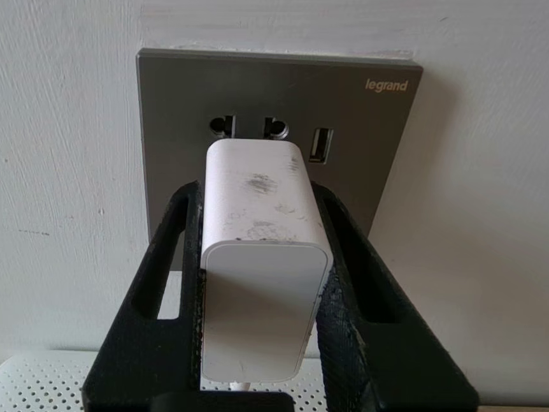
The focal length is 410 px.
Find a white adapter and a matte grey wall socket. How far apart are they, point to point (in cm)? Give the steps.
White adapter: pixel (266, 259), depth: about 9.2 cm
Matte grey wall socket: pixel (328, 103), depth: about 12.5 cm
Gap across the image: about 4.9 cm
Depth gap = 12.5 - 9.2 = 3.3 cm
Straight-line distance = sqrt(gap across the image^2 + depth gap^2) = sqrt(4.9^2 + 3.3^2) = 5.9 cm
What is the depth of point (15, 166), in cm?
15.1
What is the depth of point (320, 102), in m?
0.124
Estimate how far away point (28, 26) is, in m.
0.122
